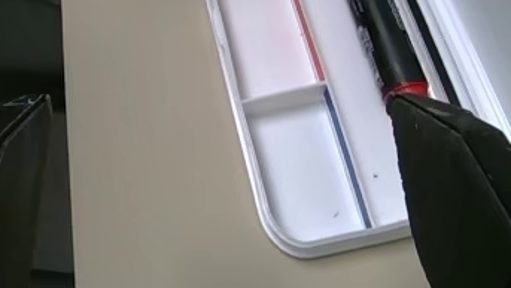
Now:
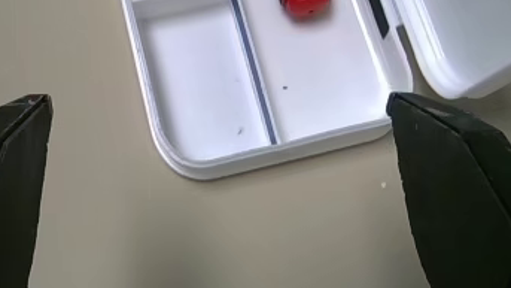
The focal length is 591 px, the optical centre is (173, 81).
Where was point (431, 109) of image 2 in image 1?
on the gripper
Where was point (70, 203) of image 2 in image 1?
[190, 276]
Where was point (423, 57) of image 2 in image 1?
hidden
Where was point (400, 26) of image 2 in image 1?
hidden
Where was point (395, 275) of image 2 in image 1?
out of view
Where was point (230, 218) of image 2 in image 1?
out of view
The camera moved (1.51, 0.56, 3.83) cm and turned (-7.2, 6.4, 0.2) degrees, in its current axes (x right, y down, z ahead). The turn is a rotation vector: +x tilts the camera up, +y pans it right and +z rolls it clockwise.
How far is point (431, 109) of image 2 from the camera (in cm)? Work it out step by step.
Same point in image 1: it moves with the camera, so can't triangulate
Estimated depth ≈ 10.5 cm
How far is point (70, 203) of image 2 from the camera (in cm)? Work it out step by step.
Same point in image 1: (190, 276)
Lens distortion: small
With the camera's turn undone = (190, 276) rotated by (7.2, -6.4, -0.2) degrees = (125, 197)
Disparity in x = 125 − 70 = 55 px
Pixels from centre = 125 − 173 = -48 px
Depth = (focal length × move right − pixels from centre × move ahead) / disparity = (591 × 1.51 − (-48) × 3.83) / 55 = (892.41 − (-183.84)) / 55 = 1076.25 / 55 = 19.6 cm
